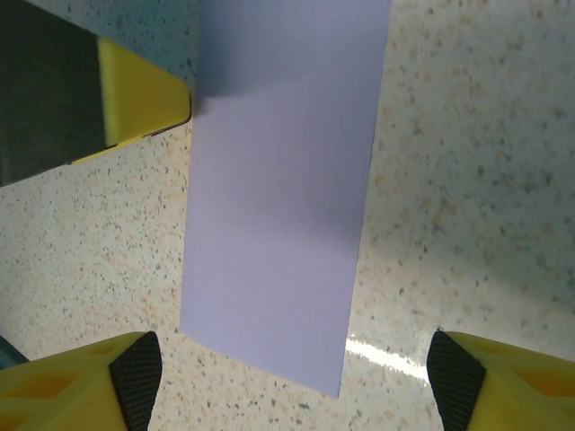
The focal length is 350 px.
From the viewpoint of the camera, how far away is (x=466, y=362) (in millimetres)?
74

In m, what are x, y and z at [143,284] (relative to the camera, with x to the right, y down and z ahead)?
(-0.093, 0.041, 0.223)

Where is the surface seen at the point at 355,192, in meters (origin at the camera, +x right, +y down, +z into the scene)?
(0.027, -0.011, 0.144)

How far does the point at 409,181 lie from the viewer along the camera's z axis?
133 mm

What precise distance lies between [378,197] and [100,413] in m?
0.112

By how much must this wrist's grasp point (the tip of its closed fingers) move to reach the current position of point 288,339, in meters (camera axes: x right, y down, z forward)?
(-0.001, 0.023, 0.073)

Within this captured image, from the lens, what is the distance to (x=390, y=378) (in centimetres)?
14.1

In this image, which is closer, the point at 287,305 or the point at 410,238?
the point at 410,238

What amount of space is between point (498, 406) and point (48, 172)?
327 mm

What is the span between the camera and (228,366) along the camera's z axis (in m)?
0.188

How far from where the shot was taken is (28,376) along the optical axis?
0.069 meters

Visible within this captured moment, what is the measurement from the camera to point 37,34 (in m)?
0.107

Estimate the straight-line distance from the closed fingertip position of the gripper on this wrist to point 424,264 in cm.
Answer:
6.5

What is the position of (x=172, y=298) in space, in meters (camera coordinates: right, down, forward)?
(-0.069, 0.047, 0.209)

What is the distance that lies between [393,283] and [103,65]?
129 millimetres

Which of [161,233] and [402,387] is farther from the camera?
[161,233]

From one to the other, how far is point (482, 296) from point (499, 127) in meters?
0.058

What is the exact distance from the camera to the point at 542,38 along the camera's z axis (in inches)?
4.27

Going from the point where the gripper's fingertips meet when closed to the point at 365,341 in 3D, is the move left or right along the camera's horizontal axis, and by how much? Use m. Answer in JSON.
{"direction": "right", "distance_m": 0.030}

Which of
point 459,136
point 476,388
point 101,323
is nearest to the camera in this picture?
point 476,388

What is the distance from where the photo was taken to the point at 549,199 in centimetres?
11.0

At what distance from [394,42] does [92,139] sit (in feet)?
0.377

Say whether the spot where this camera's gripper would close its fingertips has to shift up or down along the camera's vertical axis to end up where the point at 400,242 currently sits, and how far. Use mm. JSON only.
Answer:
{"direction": "up", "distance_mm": 25}

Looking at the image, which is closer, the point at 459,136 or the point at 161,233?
the point at 459,136

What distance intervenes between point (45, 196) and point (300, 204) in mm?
242

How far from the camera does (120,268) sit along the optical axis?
23.6 cm

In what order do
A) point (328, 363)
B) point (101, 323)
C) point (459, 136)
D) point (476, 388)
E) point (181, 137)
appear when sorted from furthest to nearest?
point (101, 323) → point (181, 137) → point (328, 363) → point (459, 136) → point (476, 388)
